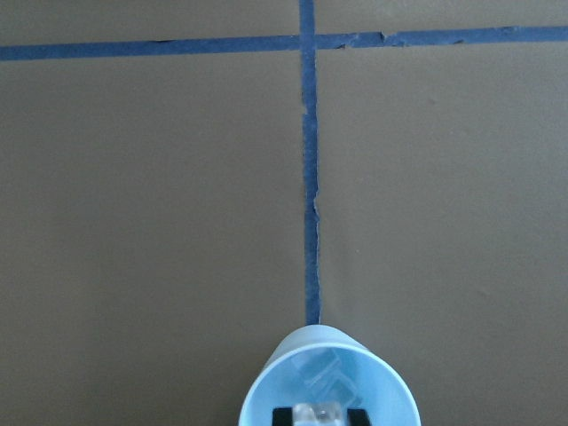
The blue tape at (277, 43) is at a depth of 26.6cm.
